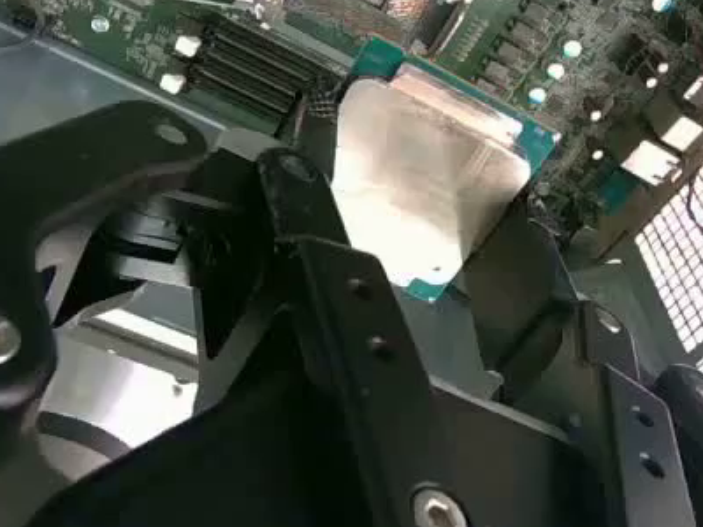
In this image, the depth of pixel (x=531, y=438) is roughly 9 centimetres.
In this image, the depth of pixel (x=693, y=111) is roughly 30 centimetres.
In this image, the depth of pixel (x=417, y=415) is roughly 7 centimetres.
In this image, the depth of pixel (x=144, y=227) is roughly 10 centimetres.
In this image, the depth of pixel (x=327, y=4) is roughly 30 centimetres.
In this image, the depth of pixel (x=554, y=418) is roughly 10 centimetres.
